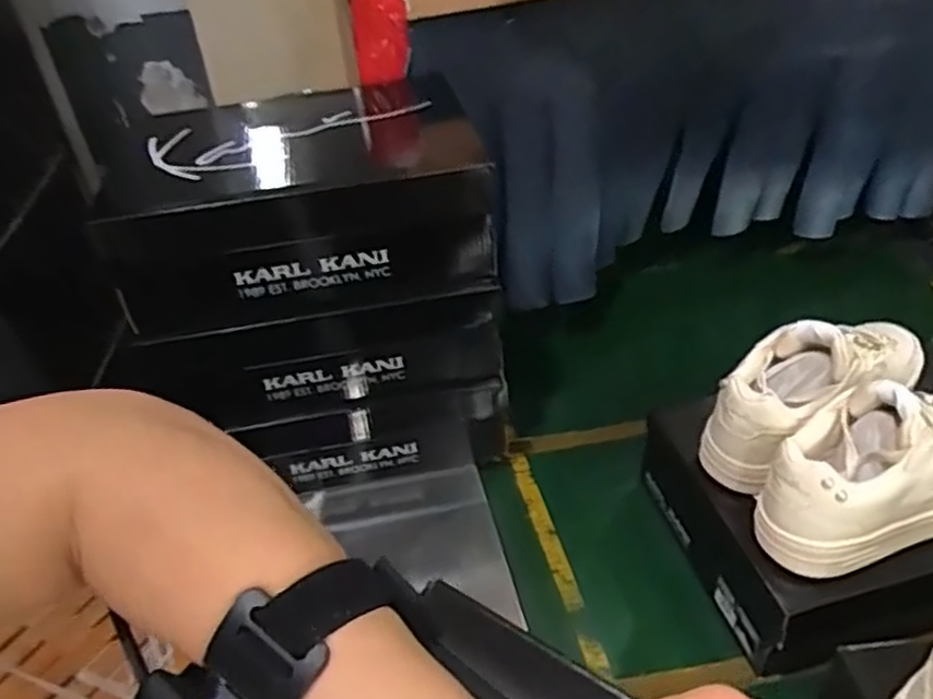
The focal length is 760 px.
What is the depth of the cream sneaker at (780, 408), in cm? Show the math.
Edges: (703, 468), (909, 330)
Physical span across the view ≈ 21.9 cm
Apparent span = sqrt((909 - 703)^2 + (468 - 330)^2) = 248 px
Distance = focal length * physical span / apparent span = 760 * 21.9 / 248 = 67.1 cm
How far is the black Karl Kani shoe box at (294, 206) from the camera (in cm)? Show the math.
Edges: (96, 239), (495, 176)
Physical span across the view ≈ 37.7 cm
Apparent span = sqrt((495 - 96)^2 + (239 - 176)^2) = 404 px
Distance = focal length * physical span / apparent span = 760 * 37.7 / 404 = 70.9 cm
